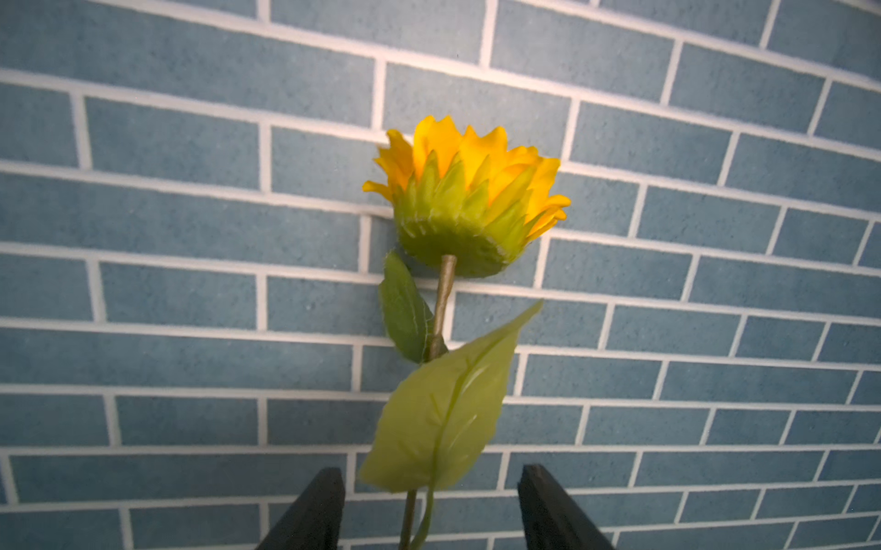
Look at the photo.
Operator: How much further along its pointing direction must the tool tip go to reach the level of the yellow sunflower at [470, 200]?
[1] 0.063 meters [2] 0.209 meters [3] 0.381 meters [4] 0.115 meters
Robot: [1] 0.063 meters
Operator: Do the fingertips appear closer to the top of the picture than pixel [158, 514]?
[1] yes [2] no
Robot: [1] yes
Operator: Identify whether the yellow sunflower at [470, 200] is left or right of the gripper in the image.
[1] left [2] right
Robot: [2] right
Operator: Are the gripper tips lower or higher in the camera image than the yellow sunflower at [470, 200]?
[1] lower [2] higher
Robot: [1] lower
